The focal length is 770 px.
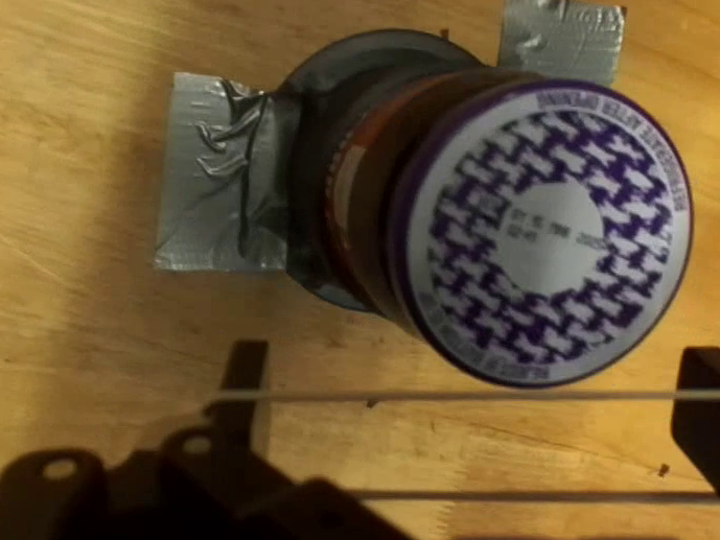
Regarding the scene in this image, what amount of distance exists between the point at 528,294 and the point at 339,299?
137 mm

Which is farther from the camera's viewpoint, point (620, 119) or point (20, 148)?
point (20, 148)

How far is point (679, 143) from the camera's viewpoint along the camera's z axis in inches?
12.32

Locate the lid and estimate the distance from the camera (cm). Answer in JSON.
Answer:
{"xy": [553, 238], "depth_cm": 16.1}

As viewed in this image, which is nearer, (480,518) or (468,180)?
(468,180)

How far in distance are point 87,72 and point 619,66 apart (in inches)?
7.81

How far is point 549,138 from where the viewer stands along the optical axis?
0.510 ft

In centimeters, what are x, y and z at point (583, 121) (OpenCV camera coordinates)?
(4.5, -3.0, 15.6)

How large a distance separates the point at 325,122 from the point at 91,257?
0.099 m

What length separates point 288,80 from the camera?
27.3cm

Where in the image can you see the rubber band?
(496, 396)

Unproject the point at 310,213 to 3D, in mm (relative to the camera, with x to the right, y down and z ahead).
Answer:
(-17, -19, 259)

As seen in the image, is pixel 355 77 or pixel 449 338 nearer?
pixel 449 338

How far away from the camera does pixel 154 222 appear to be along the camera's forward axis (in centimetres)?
27.5

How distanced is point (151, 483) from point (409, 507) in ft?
0.764

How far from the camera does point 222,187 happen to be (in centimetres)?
27.7

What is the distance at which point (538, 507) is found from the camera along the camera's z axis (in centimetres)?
34.0

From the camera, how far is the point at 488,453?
32.9cm

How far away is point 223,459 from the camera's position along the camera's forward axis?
0.367 feet
